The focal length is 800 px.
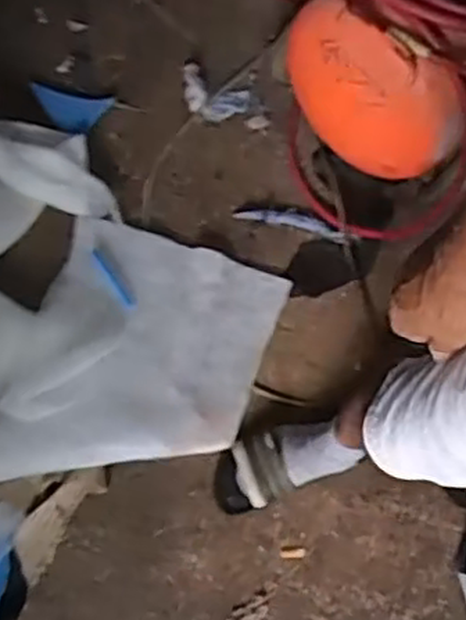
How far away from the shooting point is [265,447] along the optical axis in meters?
1.165

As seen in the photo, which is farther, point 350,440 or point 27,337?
point 27,337

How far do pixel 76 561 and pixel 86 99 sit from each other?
2.468 ft

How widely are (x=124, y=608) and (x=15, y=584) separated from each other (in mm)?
160

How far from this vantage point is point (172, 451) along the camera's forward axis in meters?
1.171

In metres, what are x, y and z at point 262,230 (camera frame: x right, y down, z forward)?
(0.046, -0.125, 1.319)

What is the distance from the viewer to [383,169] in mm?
1215

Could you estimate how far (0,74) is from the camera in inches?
53.83

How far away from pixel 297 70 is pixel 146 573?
0.753 metres

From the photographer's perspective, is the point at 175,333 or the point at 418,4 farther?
the point at 175,333

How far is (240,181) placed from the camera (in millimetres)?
1339

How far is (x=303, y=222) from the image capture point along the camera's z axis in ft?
4.347

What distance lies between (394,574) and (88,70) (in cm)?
95.0

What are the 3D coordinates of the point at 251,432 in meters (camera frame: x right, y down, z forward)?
(0.028, 0.187, 1.214)

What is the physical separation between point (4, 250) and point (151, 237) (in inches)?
9.10

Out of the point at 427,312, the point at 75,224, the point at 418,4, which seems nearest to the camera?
the point at 427,312

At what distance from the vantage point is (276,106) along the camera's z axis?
4.561ft

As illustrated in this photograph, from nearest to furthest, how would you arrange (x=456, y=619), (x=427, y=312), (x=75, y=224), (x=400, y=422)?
(x=427, y=312), (x=400, y=422), (x=456, y=619), (x=75, y=224)

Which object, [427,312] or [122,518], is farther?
[122,518]

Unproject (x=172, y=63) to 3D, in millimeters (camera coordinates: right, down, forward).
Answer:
(-105, -413, 1400)

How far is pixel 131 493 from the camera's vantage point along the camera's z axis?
3.805 feet

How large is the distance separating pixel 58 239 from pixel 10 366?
0.222 meters

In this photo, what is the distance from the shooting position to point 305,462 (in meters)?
1.151
